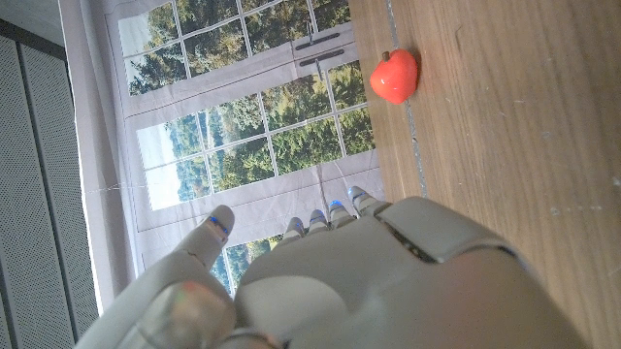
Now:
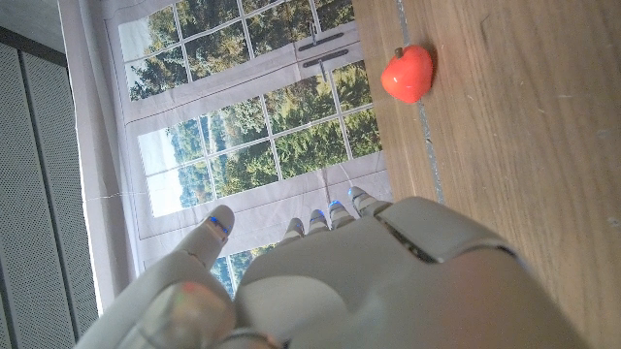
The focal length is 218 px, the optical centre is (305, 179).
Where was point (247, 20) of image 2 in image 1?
[246, 19]
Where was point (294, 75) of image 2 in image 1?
[291, 73]
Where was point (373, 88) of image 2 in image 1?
[367, 88]
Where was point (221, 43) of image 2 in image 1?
[220, 40]
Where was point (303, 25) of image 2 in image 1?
[300, 25]
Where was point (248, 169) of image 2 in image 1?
[245, 164]
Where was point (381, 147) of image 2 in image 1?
[374, 146]
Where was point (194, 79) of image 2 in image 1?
[193, 76]
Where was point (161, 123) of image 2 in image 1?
[160, 118]
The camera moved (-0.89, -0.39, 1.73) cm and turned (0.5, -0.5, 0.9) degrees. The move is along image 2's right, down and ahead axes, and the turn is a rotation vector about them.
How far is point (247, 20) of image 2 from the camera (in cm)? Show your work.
Same point in image 1: (246, 19)
Lens distortion: small, but non-square pixels can throw off triangulation
Estimated depth: about 61.8 cm
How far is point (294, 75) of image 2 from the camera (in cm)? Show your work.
Same point in image 1: (291, 73)
Lens distortion: small, but non-square pixels can throw off triangulation
Estimated depth: about 59.8 cm
